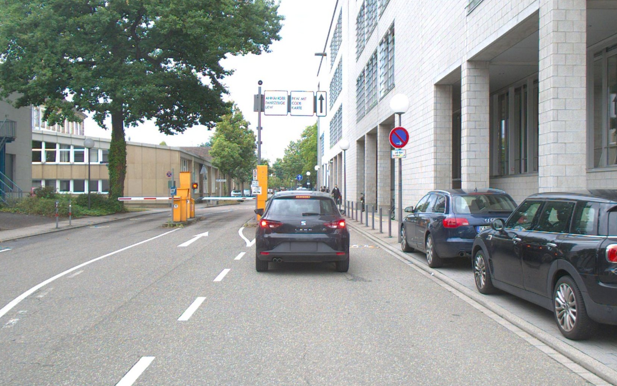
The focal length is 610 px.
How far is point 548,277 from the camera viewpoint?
6.87 m

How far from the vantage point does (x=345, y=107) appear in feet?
169

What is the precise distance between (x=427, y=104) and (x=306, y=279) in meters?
12.9

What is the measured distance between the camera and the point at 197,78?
4321 cm

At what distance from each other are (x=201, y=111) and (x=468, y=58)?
27.3 meters

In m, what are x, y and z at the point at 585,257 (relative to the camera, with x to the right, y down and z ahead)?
(2.74, 0.61, 6.01)

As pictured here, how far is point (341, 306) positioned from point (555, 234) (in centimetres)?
281

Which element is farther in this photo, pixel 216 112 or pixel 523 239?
pixel 216 112

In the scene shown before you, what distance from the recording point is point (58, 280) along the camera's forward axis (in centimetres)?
1025

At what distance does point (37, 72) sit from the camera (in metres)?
29.1

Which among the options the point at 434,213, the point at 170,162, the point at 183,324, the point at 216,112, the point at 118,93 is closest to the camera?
the point at 183,324

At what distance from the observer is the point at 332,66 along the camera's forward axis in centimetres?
6756

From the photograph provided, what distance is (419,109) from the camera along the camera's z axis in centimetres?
2305

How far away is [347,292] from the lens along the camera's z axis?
30.1 ft

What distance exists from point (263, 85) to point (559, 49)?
54.4 ft

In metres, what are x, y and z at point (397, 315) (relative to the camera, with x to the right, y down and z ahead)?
(1.10, 1.44, 7.51)

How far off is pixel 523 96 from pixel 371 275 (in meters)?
12.2

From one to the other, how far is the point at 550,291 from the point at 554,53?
6232 millimetres

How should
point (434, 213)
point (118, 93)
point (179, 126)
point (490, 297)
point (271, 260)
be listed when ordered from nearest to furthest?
point (490, 297), point (271, 260), point (434, 213), point (118, 93), point (179, 126)

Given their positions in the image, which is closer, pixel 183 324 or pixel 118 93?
pixel 183 324

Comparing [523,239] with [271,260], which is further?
[271,260]

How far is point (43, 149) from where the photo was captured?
175 ft

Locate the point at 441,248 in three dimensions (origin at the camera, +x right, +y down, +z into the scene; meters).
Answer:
(2.49, 0.98, 11.37)
